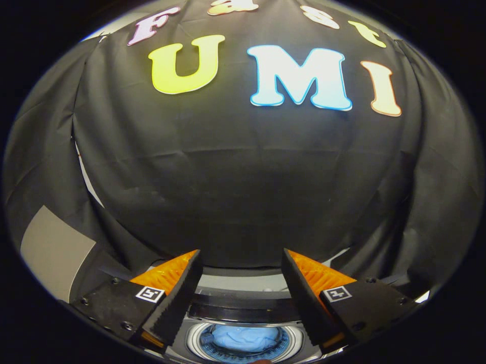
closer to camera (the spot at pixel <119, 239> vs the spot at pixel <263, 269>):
the spot at pixel <119, 239>
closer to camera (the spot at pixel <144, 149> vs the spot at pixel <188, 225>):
the spot at pixel <144, 149>
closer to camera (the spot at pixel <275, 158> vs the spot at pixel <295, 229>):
the spot at pixel <275, 158>
